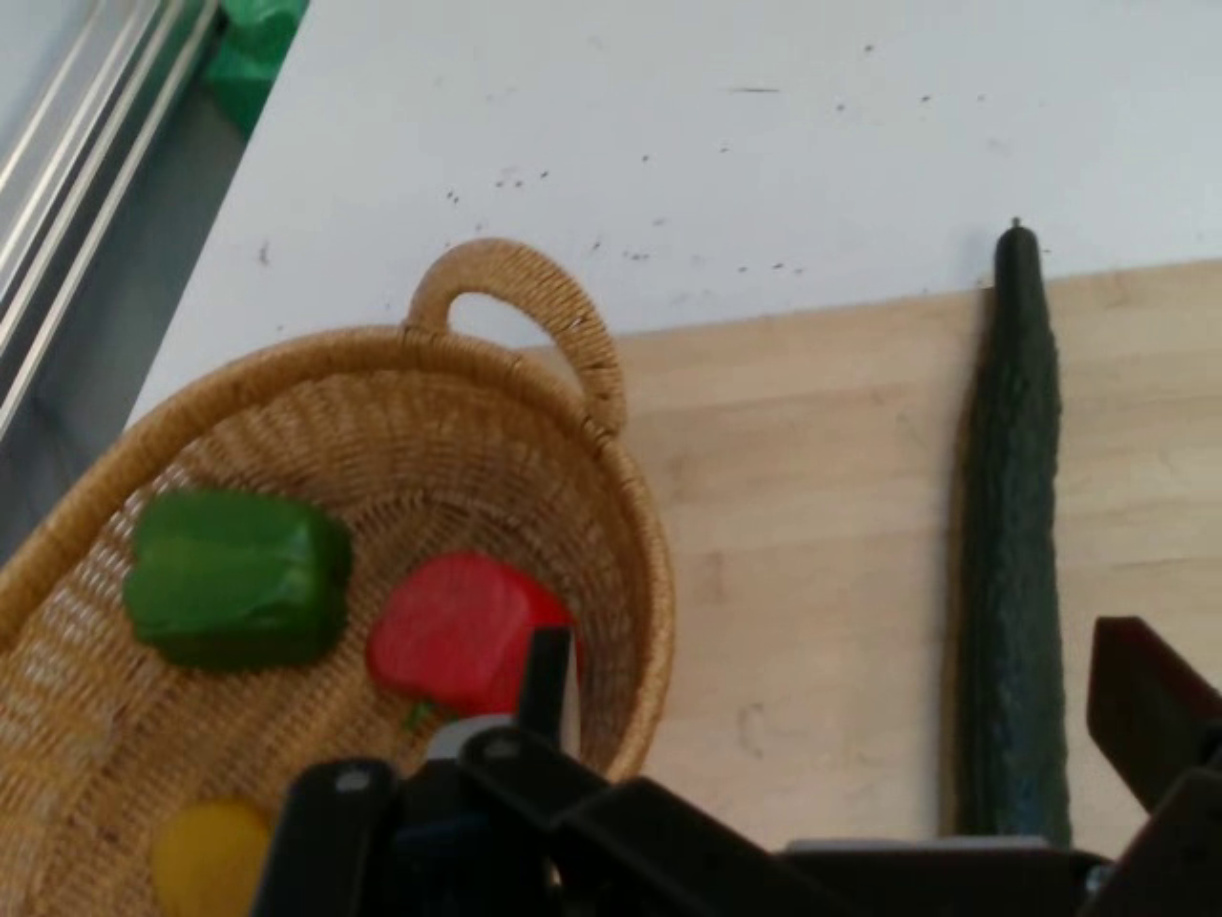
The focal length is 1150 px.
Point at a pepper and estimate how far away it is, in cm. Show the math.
Pixel: (235, 583)
Edges: (132, 570), (342, 594)
Span in the image = sqrt((342 - 132)^2 + (594 - 570)^2) = 211 px
Physical span: about 8.2 cm
Distance from the camera = focal length * physical span / span in the image = 1150 * 8.2 / 211 = 44.7 cm
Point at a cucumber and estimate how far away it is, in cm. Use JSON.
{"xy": [1012, 788], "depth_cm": 40.5}
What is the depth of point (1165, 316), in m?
0.525
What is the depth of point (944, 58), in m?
0.638
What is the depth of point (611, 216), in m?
0.624
